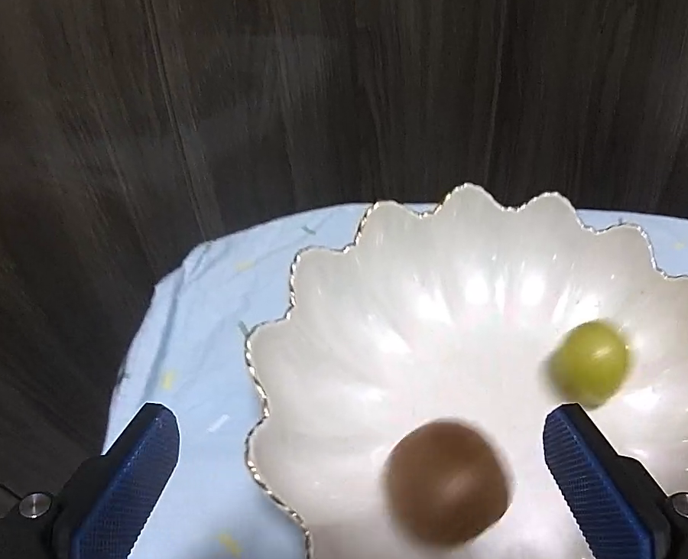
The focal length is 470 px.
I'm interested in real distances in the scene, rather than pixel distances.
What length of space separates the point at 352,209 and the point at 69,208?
252 mm

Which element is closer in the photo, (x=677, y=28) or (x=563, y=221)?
(x=563, y=221)

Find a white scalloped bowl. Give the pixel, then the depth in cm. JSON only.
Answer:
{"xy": [443, 308], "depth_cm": 30.5}

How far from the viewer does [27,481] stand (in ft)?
1.571

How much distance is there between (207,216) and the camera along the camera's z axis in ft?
1.479

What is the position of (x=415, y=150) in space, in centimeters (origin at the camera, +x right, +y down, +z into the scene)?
(9.0, -16.3, 57.6)

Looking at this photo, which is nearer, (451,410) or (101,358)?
(451,410)

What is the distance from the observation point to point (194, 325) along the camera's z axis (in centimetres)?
31.8

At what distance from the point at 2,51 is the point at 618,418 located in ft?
1.605

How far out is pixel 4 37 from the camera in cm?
24.3

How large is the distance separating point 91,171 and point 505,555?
0.403 metres

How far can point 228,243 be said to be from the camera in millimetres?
380

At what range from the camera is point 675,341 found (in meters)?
0.246

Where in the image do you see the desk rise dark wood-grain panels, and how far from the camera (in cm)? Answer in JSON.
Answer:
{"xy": [329, 63], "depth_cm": 43.0}

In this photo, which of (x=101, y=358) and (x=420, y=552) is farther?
(x=101, y=358)

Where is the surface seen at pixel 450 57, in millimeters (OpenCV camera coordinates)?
(128, -269, 516)

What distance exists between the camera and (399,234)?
0.295 meters

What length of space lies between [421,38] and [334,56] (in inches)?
4.59

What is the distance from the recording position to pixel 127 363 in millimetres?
299

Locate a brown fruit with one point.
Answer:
(449,482)
